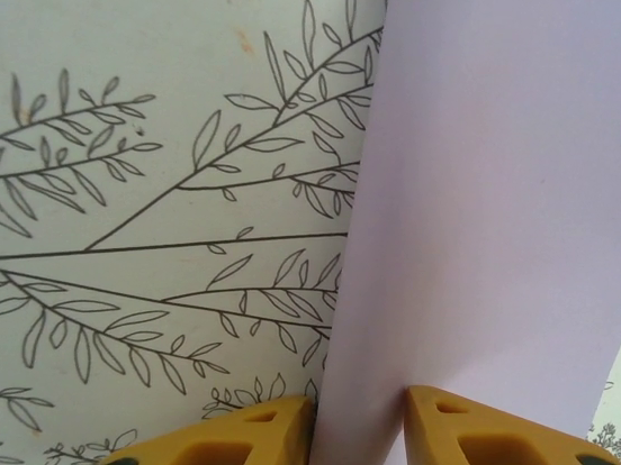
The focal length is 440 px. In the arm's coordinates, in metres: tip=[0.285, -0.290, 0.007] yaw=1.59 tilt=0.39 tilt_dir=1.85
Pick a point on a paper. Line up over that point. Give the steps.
Paper: pixel (541, 110)
Going straight down, the gripper lands at: (354, 409)
Error right in the image ~ 0.042 m
Error up in the image ~ 0.059 m
Image right, in the arm's axes = (cos(yaw), sin(yaw)) = (cos(1.59), sin(1.59)) = (-0.019, 1.000)
Image up, in the arm's axes = (-sin(yaw), cos(yaw)) = (-1.000, -0.019)
Move = error right * image right + error up * image up = 0.042 * (-0.019, 1.000) + 0.059 * (-1.000, -0.019) = (-0.060, 0.041) m
Target = tip + move = (0.285, -0.290) + (-0.060, 0.041) = (0.225, -0.249) m
Distance to move = sqrt((-0.060)**2 + 0.041**2) = 0.073 m
Lined up already (within 0.02 m)? 0.073 >= 0.02, so no
